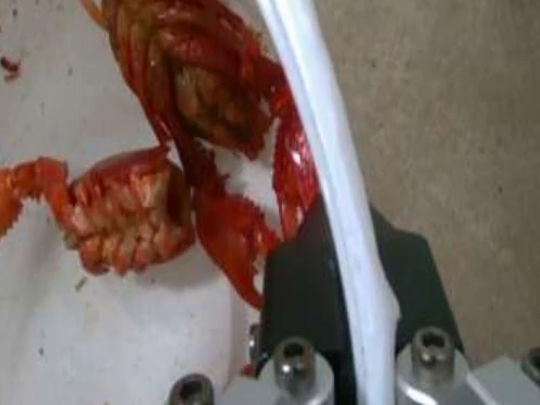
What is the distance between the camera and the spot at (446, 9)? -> 67.7 cm
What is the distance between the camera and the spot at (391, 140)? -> 72.4 cm
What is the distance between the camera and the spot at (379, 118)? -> 72.9 cm
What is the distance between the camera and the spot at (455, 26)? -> 67.3 cm
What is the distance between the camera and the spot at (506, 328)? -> 67.5 cm
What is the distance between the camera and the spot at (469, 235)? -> 68.6 cm
